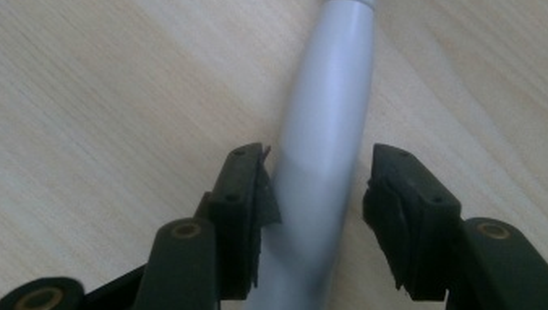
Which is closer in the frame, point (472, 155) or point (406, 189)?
point (406, 189)

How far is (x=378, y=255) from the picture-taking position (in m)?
0.12

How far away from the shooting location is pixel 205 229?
68mm

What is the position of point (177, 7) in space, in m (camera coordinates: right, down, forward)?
(-0.034, -0.052, 0.124)

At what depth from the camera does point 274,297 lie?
0.307ft

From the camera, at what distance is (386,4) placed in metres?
0.12

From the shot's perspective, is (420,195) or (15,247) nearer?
(420,195)

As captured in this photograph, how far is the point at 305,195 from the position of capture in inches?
3.82

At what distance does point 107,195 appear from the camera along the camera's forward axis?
0.12 meters

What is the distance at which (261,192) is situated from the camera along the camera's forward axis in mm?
88

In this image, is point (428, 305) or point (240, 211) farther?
point (428, 305)

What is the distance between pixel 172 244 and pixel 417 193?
4.9 cm

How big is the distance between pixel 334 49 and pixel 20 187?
117 millimetres

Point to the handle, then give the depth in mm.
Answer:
(331, 81), 111 mm

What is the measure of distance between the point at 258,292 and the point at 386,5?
0.10 metres

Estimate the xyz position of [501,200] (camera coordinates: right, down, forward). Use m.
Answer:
(0.083, 0.016, 0.125)

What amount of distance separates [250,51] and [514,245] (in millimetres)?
96

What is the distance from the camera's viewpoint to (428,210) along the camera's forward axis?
0.225 feet
